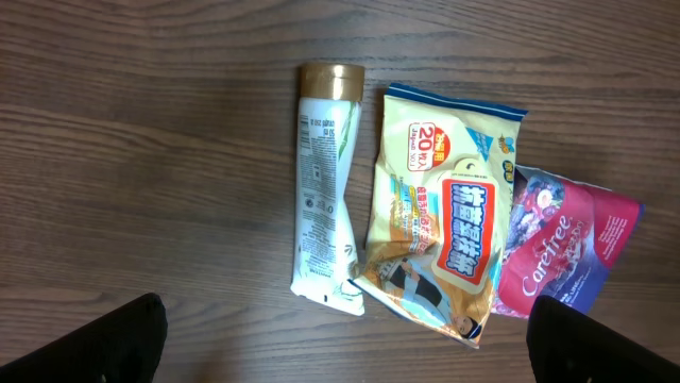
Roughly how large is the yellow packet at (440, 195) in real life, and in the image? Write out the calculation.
True size ≈ 18.7 cm
Edge pixels: (419, 323), (457, 99)
Size in pixels = √((457 − 419)² + (323 − 99)²) = 227 px
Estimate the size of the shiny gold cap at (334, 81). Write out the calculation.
True size ≈ 4.6 cm
Edge pixels: (300, 79), (362, 83)
Size in pixels = √((362 − 300)² + (83 − 79)²) = 62 px
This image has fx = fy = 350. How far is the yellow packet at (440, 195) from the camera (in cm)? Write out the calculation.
Depth = focal length × true size ÷ size in pixels = 350 × 18.7 ÷ 227 = 28.8 cm
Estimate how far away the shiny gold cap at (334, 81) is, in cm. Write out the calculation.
Depth = focal length × true size ÷ size in pixels = 350 × 4.6 ÷ 62 = 26.0 cm
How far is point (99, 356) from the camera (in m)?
0.066
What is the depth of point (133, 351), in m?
0.075
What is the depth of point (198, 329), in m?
0.345
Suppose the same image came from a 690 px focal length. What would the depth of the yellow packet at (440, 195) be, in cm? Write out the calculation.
Depth = focal length × true size ÷ size in pixels = 690 × 18.7 ÷ 227 = 56.8 cm
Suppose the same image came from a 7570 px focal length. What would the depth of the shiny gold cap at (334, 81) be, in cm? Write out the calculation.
Depth = focal length × true size ÷ size in pixels = 7570 × 4.6 ÷ 62 = 561.6 cm
